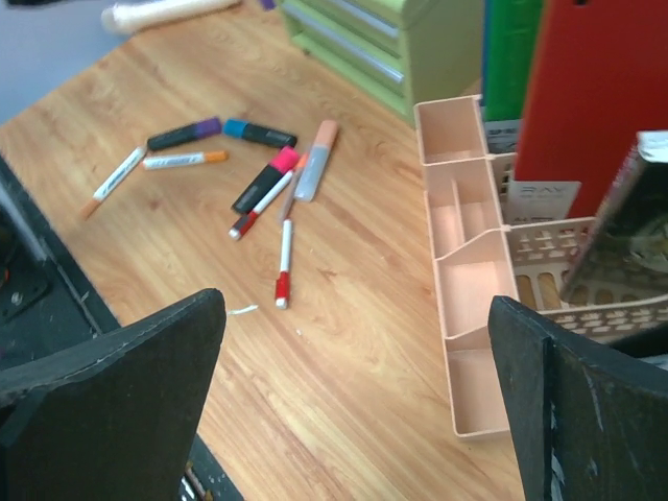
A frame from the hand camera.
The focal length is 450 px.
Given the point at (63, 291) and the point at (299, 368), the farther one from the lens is the point at (63, 291).
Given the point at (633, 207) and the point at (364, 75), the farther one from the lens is the point at (364, 75).
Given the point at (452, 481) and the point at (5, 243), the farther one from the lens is the point at (5, 243).
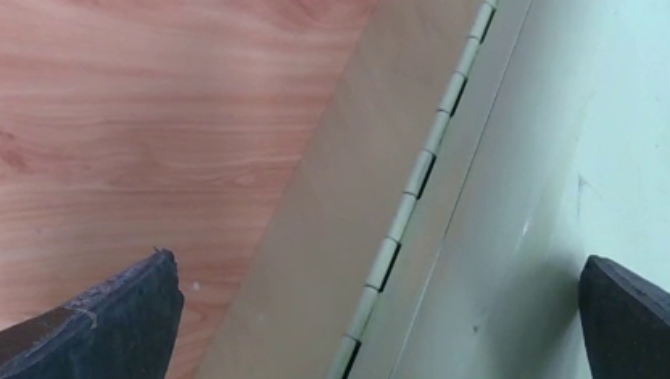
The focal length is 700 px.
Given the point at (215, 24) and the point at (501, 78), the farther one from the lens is the point at (215, 24).
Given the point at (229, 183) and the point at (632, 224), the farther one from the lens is the point at (229, 183).
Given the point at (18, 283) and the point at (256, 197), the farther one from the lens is the point at (256, 197).
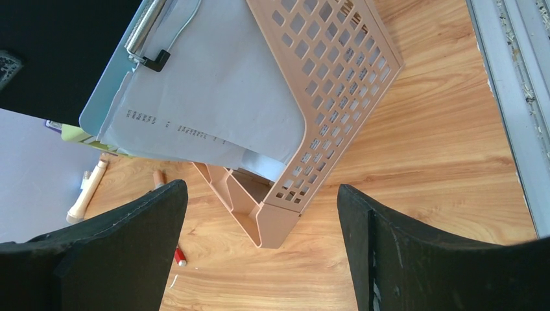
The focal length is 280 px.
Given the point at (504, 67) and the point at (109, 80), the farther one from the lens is the point at (504, 67).
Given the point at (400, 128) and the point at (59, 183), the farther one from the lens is the point at (59, 183).
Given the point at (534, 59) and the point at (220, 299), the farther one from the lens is the point at (220, 299).
